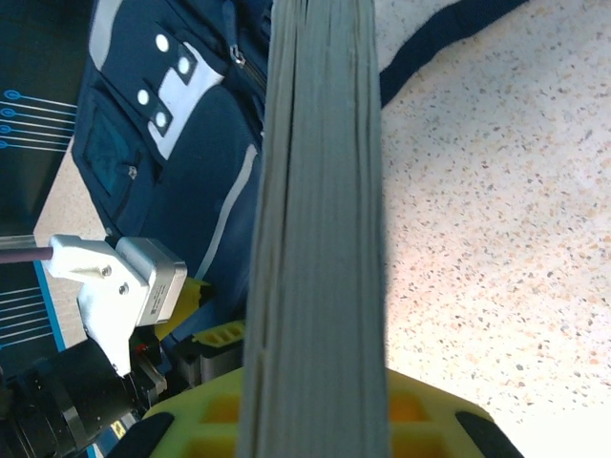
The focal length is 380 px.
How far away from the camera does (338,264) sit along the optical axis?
61 mm

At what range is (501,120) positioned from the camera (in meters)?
0.22

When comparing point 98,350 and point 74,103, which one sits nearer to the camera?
point 98,350

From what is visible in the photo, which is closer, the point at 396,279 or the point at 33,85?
the point at 396,279

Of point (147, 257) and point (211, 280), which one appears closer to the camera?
point (147, 257)

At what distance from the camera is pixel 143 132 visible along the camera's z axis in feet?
1.23

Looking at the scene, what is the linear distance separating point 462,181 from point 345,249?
0.20 meters

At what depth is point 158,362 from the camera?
0.24 m

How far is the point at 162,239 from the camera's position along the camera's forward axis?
1.184 feet

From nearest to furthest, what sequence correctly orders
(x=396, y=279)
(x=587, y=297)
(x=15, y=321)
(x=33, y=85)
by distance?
1. (x=587, y=297)
2. (x=396, y=279)
3. (x=33, y=85)
4. (x=15, y=321)

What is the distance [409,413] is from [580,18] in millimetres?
222

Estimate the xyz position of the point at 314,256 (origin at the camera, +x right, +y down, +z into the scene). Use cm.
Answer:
(0.1, 0.4, 6.1)

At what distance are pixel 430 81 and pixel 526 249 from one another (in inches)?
4.73

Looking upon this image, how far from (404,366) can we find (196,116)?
0.25 meters

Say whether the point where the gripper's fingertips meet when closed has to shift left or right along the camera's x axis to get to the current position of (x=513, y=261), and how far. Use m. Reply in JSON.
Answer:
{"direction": "right", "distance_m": 0.120}

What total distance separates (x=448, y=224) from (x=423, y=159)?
0.150ft

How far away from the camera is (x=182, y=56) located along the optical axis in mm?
319

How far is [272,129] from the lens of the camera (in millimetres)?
68

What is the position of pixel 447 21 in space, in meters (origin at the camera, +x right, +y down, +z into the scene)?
(0.086, -0.130, 0.228)

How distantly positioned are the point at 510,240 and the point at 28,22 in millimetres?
599

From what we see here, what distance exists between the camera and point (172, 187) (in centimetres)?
34.1

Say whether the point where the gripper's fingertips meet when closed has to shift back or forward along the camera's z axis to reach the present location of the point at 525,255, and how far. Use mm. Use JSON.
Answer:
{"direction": "forward", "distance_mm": 120}

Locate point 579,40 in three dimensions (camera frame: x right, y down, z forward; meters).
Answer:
(0.140, -0.099, 0.190)

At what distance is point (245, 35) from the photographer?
272mm

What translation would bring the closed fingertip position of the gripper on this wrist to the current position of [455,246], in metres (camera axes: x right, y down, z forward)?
(0.094, -0.026, 0.146)

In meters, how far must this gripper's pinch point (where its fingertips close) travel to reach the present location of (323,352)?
0.04

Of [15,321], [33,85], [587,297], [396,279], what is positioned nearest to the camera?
[587,297]
